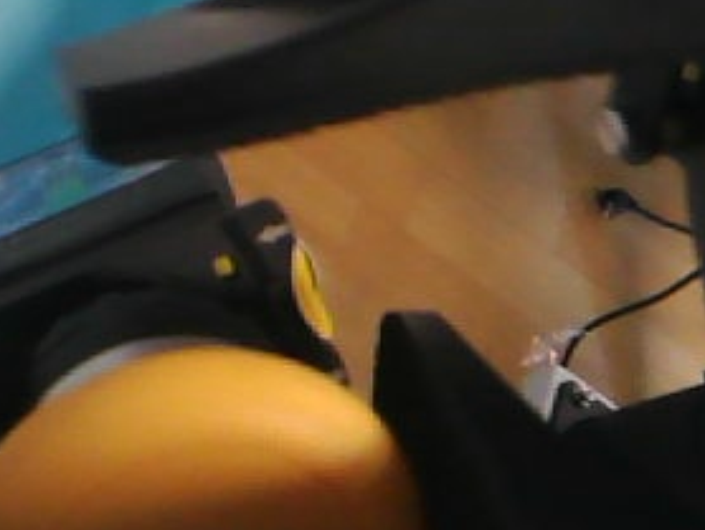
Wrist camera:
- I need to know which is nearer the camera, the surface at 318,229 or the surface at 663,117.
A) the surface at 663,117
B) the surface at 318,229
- A
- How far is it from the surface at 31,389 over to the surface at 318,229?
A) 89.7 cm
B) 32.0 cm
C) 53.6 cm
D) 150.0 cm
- D
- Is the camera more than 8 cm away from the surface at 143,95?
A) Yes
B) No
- A
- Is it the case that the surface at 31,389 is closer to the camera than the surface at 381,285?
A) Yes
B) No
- A
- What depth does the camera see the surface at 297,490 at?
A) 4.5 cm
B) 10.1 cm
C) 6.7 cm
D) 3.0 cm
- B
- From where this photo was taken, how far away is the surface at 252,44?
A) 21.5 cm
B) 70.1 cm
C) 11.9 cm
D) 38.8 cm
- C
